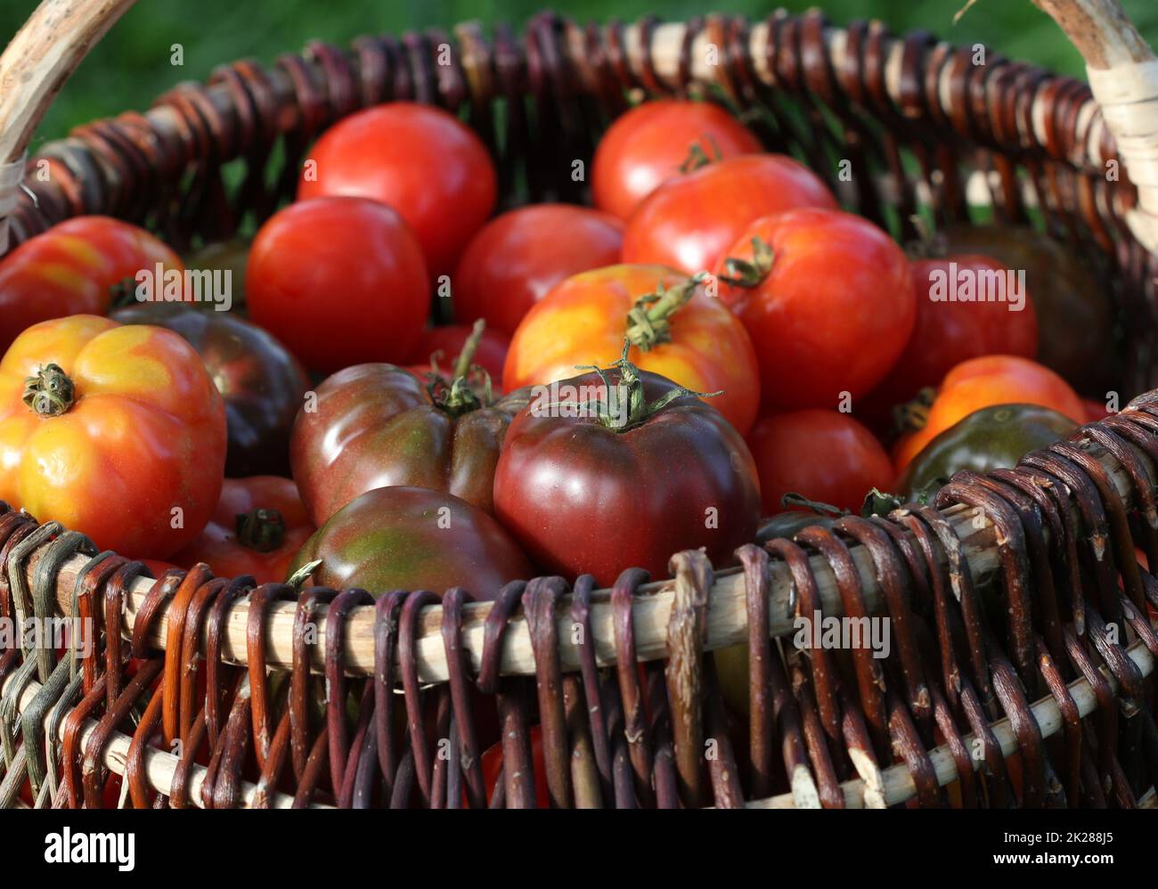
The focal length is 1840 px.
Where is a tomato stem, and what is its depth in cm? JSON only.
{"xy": [659, 313], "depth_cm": 61.4}
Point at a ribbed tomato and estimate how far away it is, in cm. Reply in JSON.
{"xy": [651, 332], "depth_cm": 60.8}
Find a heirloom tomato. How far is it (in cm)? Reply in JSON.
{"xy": [624, 476], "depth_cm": 51.9}
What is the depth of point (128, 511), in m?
0.562
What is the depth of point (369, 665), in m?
0.473
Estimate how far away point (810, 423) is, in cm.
65.0
